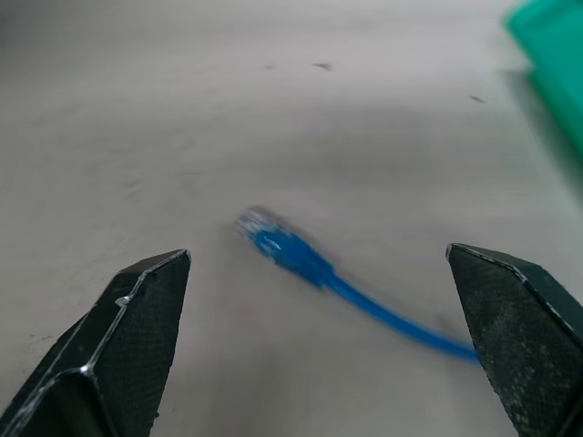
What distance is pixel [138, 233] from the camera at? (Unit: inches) 5.0 in
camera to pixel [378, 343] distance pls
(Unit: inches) 4.2 in
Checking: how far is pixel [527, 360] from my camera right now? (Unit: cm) 6.8 cm
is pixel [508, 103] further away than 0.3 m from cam No
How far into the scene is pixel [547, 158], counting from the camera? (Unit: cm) 15.8 cm
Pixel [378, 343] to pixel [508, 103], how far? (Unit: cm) 14.5 cm
